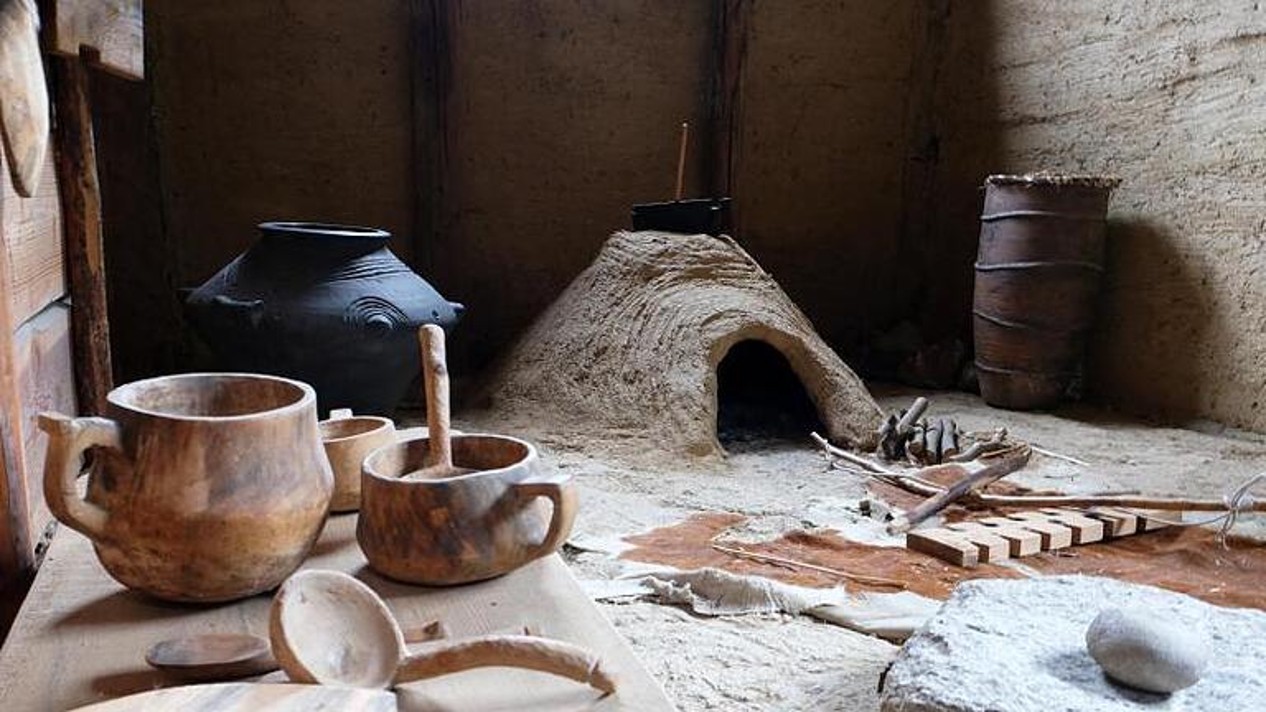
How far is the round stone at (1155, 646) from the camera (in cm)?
144.0
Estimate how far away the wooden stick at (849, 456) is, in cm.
369.2
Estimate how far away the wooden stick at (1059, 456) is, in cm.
377.5
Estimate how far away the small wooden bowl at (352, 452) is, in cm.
125.5
